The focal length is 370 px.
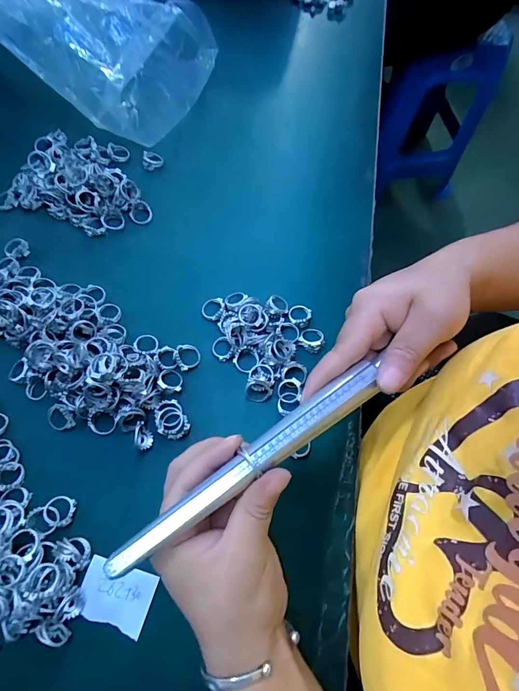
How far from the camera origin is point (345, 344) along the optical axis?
0.238 m

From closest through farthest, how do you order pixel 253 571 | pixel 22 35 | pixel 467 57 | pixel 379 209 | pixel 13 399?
pixel 253 571 < pixel 13 399 < pixel 22 35 < pixel 467 57 < pixel 379 209

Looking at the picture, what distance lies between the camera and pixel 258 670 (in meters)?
0.192

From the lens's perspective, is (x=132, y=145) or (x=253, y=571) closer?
(x=253, y=571)

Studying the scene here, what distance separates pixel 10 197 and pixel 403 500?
0.459 metres

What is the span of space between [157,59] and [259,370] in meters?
0.454

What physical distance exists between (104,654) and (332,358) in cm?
25.3

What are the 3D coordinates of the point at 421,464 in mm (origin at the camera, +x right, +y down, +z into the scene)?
(93, 68, 214)

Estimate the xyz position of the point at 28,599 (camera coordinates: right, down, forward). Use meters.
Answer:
(-0.150, 0.165, 0.243)

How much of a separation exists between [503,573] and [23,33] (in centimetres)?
61.6

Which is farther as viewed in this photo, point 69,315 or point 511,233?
point 69,315

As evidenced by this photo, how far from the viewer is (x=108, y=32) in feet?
1.349

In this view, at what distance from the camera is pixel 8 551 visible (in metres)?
0.256

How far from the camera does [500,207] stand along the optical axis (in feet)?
4.271

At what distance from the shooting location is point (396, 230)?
1.214 m

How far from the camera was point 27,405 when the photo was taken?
12.34 inches

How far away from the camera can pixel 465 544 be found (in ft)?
0.564

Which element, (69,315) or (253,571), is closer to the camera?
(253,571)

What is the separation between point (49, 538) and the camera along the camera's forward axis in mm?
277

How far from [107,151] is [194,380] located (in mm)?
290

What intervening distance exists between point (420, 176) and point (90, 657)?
4.111 feet

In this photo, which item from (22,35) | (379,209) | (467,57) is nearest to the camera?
(22,35)

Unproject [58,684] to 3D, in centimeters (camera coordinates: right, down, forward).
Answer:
(-13.3, 22.4, 24.7)
